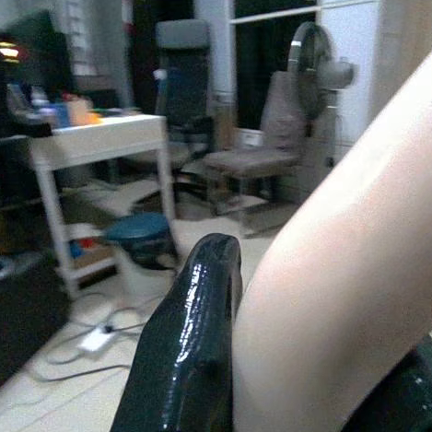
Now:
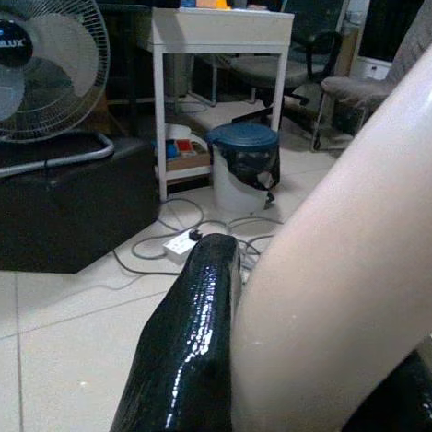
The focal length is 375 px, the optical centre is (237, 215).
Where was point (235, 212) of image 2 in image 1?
[145, 294]
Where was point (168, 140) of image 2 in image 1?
[70, 241]
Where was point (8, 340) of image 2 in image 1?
out of view
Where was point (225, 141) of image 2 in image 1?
[120, 236]
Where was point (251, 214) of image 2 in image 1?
[159, 293]
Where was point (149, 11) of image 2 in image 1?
[28, 138]
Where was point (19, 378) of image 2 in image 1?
out of view
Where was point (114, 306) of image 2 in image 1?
[33, 422]
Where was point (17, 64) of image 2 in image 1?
out of view
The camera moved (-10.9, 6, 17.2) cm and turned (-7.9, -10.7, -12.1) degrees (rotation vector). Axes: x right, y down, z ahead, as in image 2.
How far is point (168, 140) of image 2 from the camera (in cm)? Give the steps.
Same point in image 1: (70, 241)
Lens distortion: small
Without the rotation = (70, 241) rotated by (7.9, 10.7, 12.1) degrees = (151, 163)
Parallax in y = 163 − 140 = 23 px
Pixels from centre = 163 − 215 = -52 px
Depth = (focal length × move down − pixels from centre × move ahead) ÷ parallax = (375 × 6 − (-52) × 17.2) ÷ 23 = (2250 − (-894.4)) ÷ 23 = 3144.4 ÷ 23 = 136.7 cm
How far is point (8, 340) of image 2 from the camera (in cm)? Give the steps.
Same point in image 1: out of view, so can't triangulate
Estimated depth ≈ 83.8 cm
